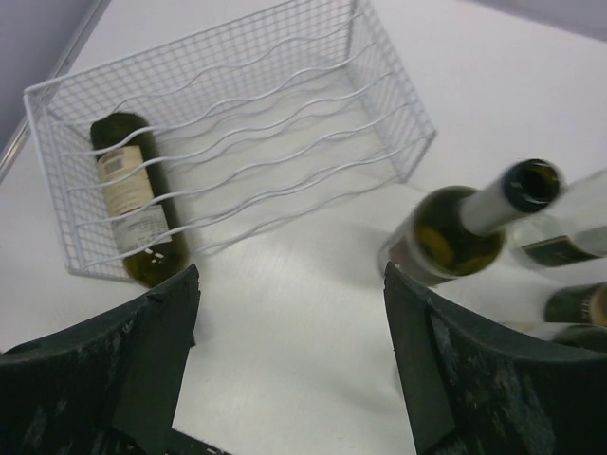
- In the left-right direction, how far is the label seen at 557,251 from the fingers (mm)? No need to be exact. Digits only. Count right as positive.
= 275
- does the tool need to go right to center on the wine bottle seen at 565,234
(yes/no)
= Yes
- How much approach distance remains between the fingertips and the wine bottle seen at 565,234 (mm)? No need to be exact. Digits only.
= 149
